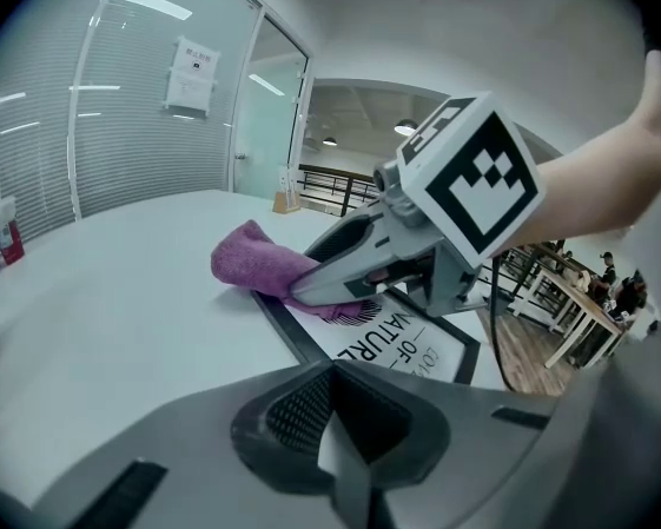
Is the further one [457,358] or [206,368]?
[457,358]

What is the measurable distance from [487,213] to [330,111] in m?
5.069

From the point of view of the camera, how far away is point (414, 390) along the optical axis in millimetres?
60

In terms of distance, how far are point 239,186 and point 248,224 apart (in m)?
2.472

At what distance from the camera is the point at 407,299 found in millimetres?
198

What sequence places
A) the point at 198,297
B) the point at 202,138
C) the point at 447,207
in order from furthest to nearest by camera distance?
the point at 202,138 > the point at 198,297 > the point at 447,207

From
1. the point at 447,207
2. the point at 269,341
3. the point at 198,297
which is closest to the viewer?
the point at 447,207

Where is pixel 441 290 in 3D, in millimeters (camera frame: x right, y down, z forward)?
(72, 17, 104)

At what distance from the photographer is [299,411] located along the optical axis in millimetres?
62

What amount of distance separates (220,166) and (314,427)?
175.5 cm

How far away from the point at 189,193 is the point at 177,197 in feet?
0.287

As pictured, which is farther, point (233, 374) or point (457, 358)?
point (457, 358)

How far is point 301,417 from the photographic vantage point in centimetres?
6.2

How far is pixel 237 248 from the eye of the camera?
0.468 feet

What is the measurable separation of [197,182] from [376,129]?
13.789 ft

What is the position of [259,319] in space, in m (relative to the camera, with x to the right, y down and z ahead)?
(-0.063, 0.049, 0.148)

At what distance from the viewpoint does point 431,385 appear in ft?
0.199

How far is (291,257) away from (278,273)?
0.019 metres

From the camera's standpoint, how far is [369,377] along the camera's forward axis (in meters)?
0.077

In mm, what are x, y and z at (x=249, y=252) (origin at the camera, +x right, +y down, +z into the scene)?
(-69, -10, 144)

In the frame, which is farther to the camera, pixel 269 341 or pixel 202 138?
pixel 202 138

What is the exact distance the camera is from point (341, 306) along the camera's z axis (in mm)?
160

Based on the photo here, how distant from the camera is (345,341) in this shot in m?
0.138
